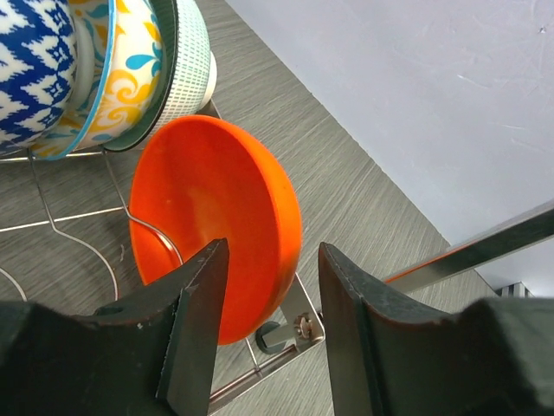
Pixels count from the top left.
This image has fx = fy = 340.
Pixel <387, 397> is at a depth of 2.6 inches.
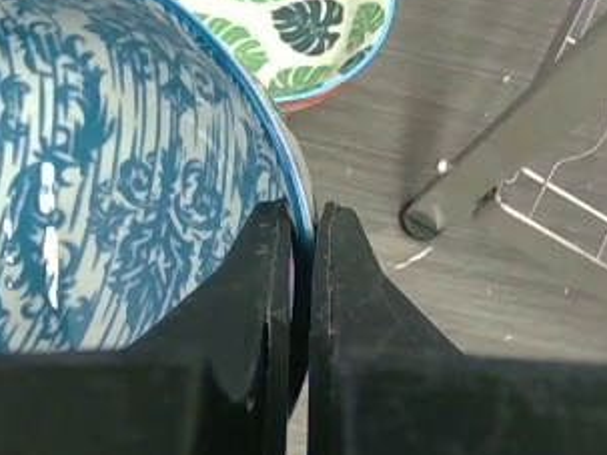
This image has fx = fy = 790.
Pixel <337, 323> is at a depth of 3.6 inches.
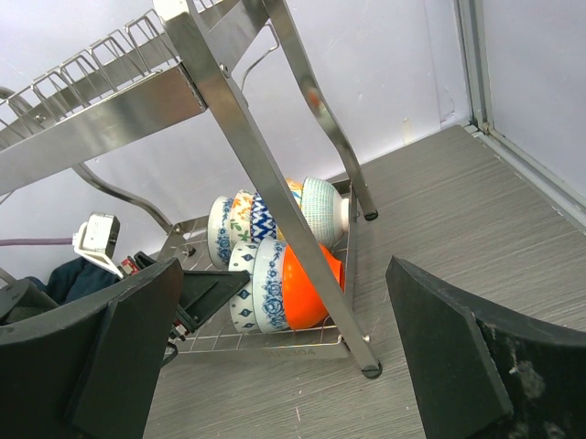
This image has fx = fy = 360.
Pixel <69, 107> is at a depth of 20.0 inches.
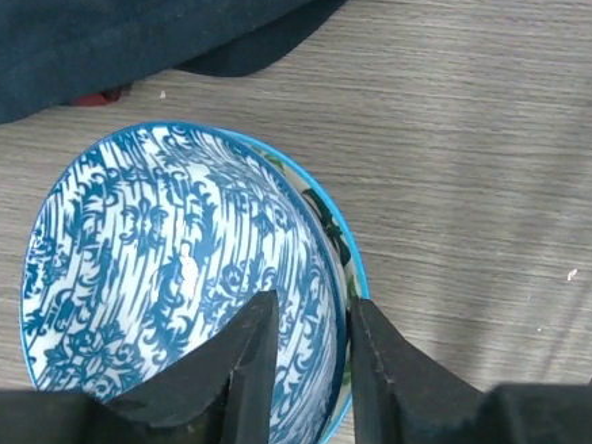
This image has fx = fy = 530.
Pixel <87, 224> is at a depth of 7.3 inches.
